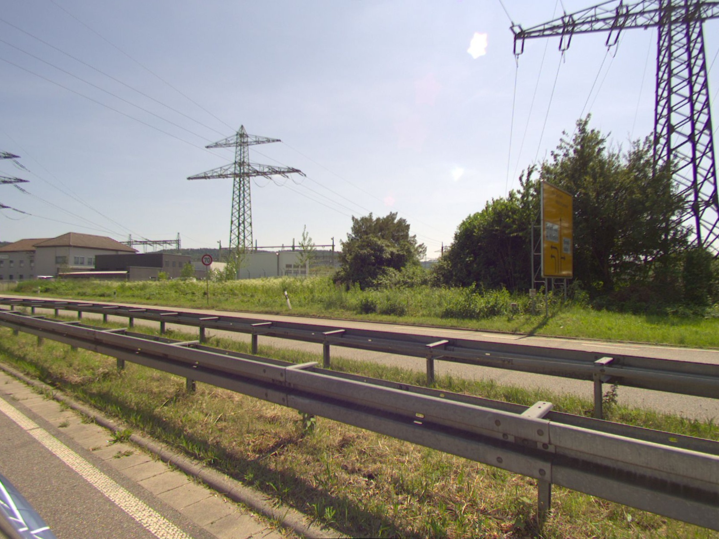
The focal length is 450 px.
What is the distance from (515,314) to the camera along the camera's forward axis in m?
17.2

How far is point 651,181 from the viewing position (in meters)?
20.9

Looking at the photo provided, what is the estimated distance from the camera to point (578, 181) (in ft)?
72.9

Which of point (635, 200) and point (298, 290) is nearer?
point (635, 200)

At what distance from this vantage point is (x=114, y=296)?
42.4 metres

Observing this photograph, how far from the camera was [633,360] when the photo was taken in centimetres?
946

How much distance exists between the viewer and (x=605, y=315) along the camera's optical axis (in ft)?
54.3

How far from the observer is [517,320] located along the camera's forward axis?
53.8ft

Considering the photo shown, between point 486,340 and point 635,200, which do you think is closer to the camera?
point 486,340

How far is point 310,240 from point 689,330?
27904 millimetres

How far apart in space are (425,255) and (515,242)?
11106 mm

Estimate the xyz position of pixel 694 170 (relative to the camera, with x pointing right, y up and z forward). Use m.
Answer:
(20.34, 5.89, 27.26)

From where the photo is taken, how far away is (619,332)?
13.9 metres

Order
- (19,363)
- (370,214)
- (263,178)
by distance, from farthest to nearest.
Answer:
1. (263,178)
2. (370,214)
3. (19,363)

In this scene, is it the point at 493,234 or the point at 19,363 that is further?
the point at 493,234

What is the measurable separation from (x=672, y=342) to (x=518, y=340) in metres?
4.12

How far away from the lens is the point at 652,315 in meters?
17.4

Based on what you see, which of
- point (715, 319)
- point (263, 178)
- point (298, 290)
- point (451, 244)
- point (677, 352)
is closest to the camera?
point (677, 352)

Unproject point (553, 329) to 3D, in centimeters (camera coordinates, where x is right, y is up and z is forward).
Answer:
(635, -192, 1470)

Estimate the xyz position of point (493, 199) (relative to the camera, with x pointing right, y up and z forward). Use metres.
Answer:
(7.50, 3.82, 25.05)

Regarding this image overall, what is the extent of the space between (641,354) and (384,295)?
14395 mm

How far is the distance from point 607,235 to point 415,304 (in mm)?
10824

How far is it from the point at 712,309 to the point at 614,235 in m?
6.21
